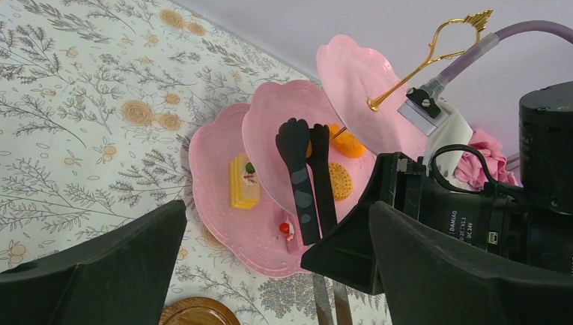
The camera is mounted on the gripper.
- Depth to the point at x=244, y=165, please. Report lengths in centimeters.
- About 41.5 cm.
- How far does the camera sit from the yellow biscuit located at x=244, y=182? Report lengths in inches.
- About 15.9 in.
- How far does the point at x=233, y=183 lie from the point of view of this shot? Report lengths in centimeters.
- About 41.6 cm.
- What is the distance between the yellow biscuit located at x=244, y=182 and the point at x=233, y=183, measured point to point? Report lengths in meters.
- About 0.021 m.
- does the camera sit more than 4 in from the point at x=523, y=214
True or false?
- True.
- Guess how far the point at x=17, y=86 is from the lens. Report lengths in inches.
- About 13.5 in.
